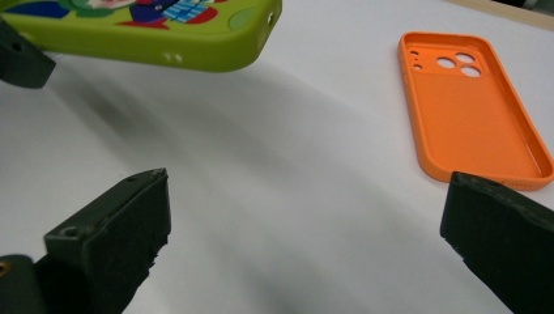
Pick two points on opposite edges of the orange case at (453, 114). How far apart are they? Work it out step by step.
Real size ≈ 8.2 cm
Opposite edges: (410, 122), (521, 102)
Apparent size = √((521 - 410)² + (122 - 102)²) = 113 px
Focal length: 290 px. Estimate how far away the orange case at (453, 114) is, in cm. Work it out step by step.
Distance = focal length × real size / apparent size = 290 × 8.2 / 113 = 21.0 cm
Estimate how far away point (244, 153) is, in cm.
18.7
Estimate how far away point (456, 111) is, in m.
0.205
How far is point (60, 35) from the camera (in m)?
0.114
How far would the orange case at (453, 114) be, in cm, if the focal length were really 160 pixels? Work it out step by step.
Distance = focal length × real size / apparent size = 160 × 8.2 / 113 = 11.6 cm
